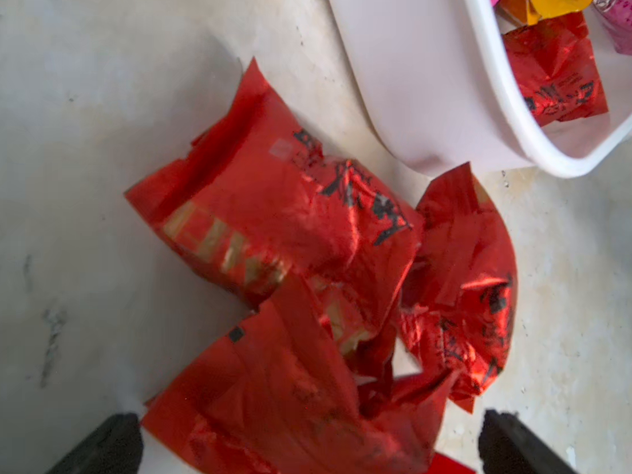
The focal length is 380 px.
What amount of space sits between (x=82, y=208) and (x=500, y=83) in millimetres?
120

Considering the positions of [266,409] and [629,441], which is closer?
[266,409]

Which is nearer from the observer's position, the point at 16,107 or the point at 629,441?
the point at 16,107

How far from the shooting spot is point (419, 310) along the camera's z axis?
0.128 m

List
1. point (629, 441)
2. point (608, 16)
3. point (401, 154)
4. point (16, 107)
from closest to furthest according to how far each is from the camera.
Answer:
1. point (16, 107)
2. point (401, 154)
3. point (608, 16)
4. point (629, 441)

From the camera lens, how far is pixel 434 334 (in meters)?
0.152

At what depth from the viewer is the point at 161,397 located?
0.105 metres

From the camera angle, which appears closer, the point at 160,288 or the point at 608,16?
the point at 160,288

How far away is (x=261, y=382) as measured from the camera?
99mm

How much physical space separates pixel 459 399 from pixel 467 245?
6.6 centimetres

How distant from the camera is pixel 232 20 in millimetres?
131

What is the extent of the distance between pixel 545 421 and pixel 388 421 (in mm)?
194

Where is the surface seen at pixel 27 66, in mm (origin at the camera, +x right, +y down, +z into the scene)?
(-74, -41, 97)

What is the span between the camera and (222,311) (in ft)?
0.403

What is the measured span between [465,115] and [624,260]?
0.329m

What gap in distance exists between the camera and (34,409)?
9.4 centimetres

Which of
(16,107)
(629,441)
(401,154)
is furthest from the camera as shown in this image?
(629,441)

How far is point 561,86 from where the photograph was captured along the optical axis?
0.178 metres

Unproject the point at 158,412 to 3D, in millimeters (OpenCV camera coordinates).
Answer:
(-41, 42, 103)

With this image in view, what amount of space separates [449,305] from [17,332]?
116mm

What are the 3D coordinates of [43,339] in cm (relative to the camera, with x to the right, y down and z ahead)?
(-6.7, 2.3, 9.6)

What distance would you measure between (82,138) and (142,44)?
3.3 centimetres

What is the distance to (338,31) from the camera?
0.523 ft
